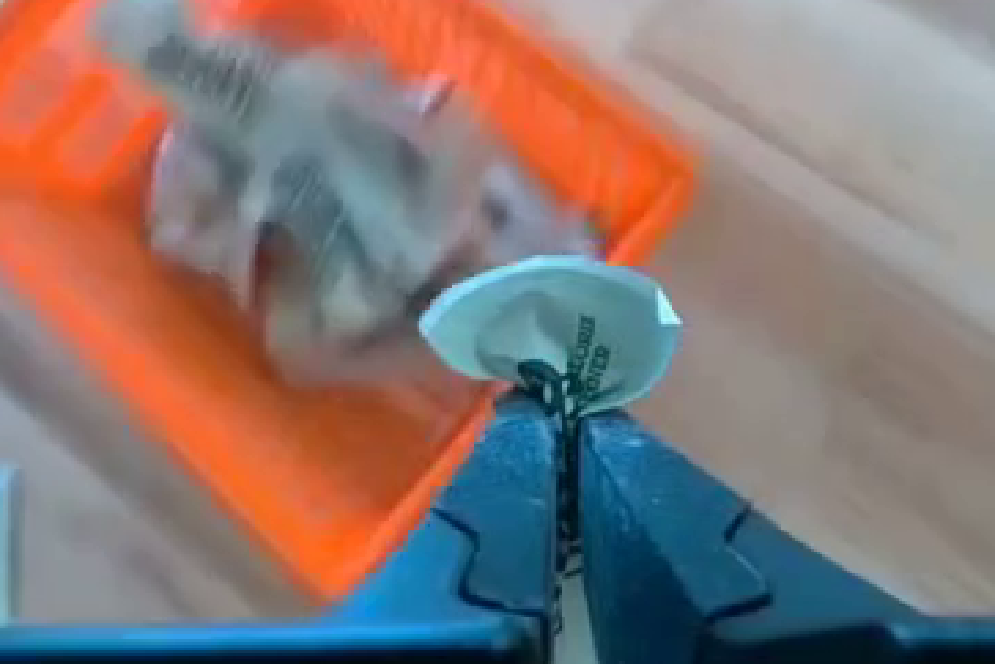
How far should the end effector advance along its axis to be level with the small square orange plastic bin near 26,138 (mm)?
128 mm ahead.
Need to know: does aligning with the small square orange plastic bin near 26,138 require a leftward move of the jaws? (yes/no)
yes
